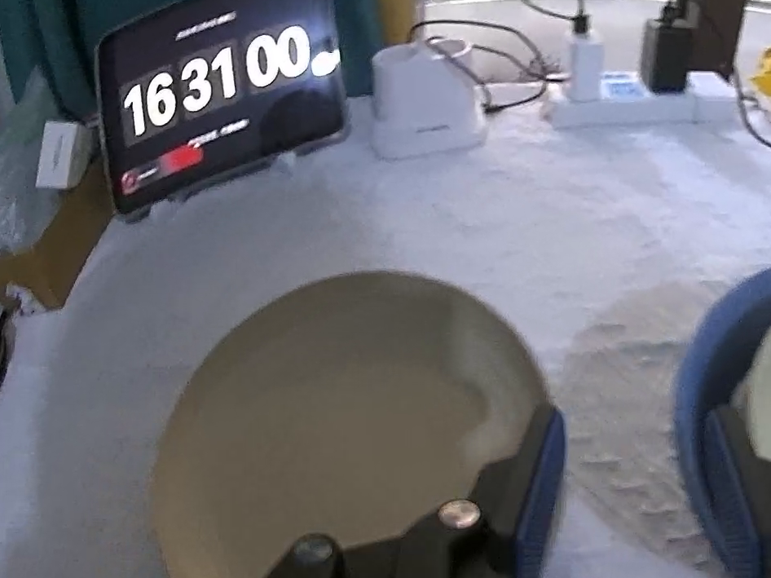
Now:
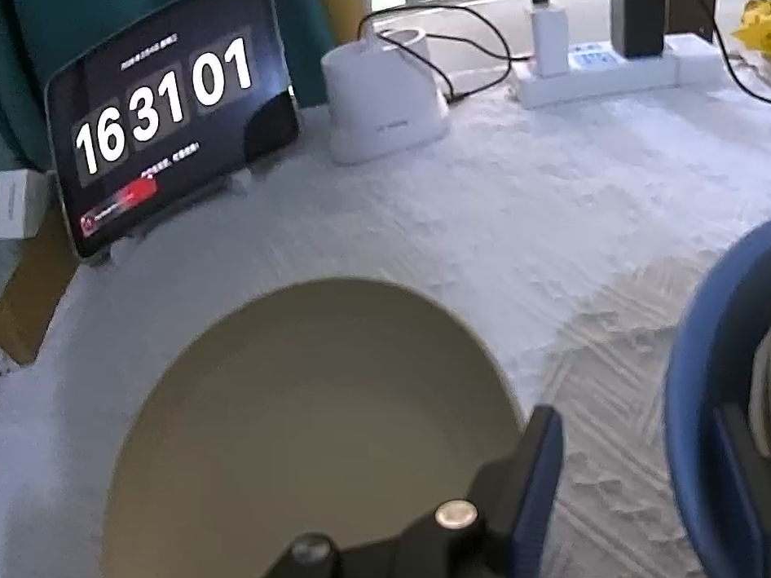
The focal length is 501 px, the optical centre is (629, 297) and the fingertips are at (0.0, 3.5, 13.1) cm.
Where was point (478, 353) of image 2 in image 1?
[513, 348]
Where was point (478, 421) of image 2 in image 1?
[511, 406]
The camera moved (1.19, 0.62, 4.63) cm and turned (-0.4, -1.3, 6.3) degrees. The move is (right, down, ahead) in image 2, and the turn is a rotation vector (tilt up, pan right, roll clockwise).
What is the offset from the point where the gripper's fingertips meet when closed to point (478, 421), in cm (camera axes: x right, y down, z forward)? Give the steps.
In image 1: (511, 406)
Lens distortion: too large to triangulate
Depth by eye ≈ 15.8 cm
Right of the camera ≈ -5.0 cm
Down from the camera ≈ 4.1 cm
Offset = (right, down, depth) - fingertips = (-5.0, 4.1, 15.8) - (0.0, 3.5, 13.1) = (-5.0, 0.6, 2.7) cm
Between the fingers? no
